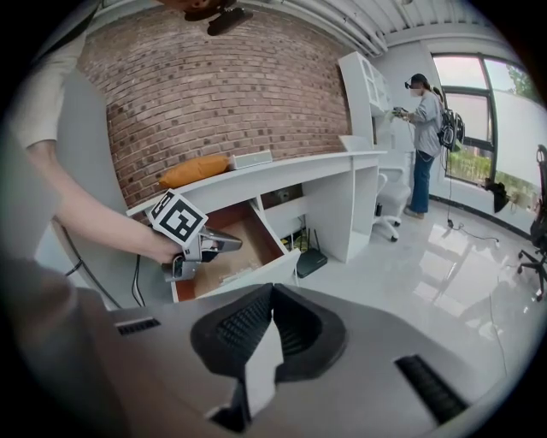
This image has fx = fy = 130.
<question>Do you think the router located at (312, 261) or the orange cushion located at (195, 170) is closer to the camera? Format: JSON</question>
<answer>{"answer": "orange cushion"}</answer>
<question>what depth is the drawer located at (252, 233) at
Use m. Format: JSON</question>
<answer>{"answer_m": 0.477}</answer>
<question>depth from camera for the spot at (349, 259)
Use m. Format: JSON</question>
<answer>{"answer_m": 0.896}</answer>
